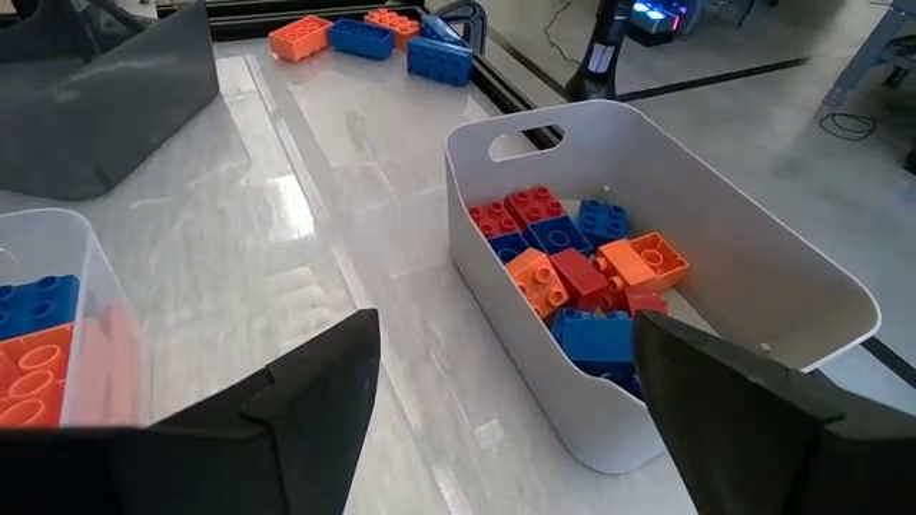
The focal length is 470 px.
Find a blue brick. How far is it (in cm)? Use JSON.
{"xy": [440, 62], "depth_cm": 45.7}
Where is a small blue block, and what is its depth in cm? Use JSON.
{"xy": [358, 37], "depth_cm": 48.0}
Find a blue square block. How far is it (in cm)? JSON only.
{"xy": [36, 302], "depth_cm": 20.5}
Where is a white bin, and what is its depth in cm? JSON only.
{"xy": [767, 291], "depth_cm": 24.5}
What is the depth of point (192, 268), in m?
0.287
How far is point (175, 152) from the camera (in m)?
0.363
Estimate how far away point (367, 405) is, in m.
0.095
